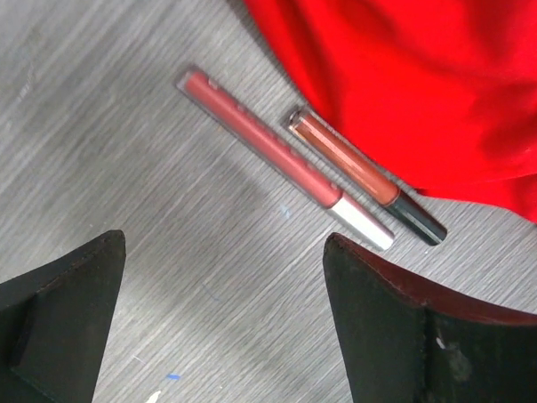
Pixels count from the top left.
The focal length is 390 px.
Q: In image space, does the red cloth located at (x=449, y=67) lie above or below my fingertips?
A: Above
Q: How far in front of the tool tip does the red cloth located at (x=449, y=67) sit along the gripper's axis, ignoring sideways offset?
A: About 3.7 centimetres
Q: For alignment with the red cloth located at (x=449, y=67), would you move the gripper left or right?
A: Right
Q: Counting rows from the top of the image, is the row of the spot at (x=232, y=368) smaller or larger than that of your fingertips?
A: Larger
